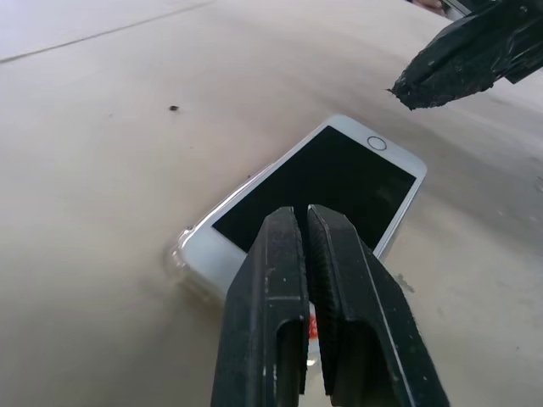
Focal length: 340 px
Input: i need the depth for point (451, 301)
Round it.
Output: 0.12m.
Input: Point (340, 110) or point (441, 234): which one is farther away from the camera?
Output: Point (340, 110).
Input: How far apart, point to point, are point (276, 223) and point (340, 110)? Round it.
Output: 0.13m.
Input: What is the Euclidean distance between point (441, 234) and point (446, 270)? Round it.
Output: 0.02m.
Input: Estimate, in the real 3D scene, the distance from point (451, 301) to point (230, 142). Round it.
Output: 0.11m.
